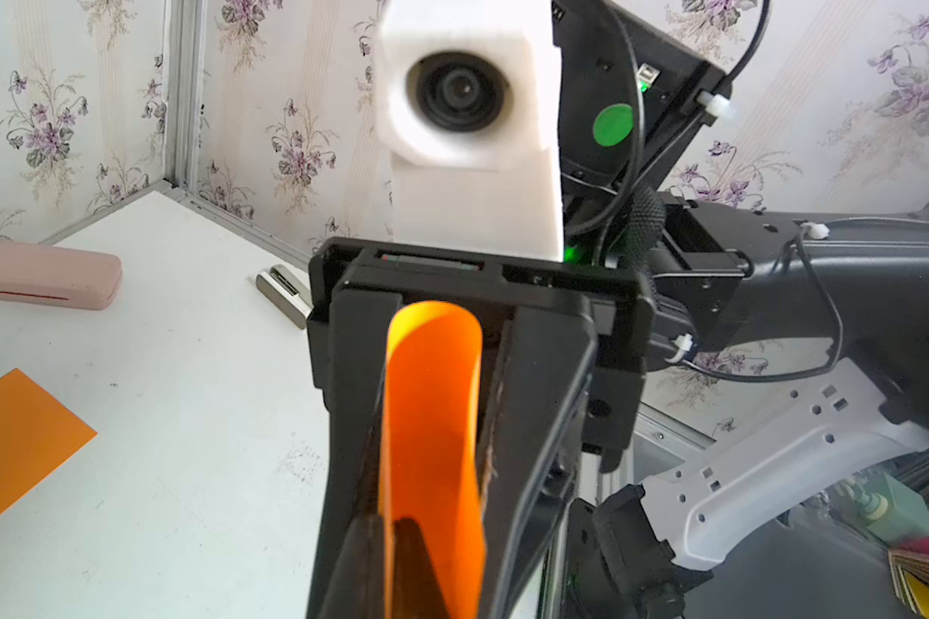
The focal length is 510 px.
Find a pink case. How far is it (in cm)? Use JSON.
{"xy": [16, 271], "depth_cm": 60.1}
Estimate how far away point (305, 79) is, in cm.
76.7
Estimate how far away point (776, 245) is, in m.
0.252
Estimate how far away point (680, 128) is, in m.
0.189
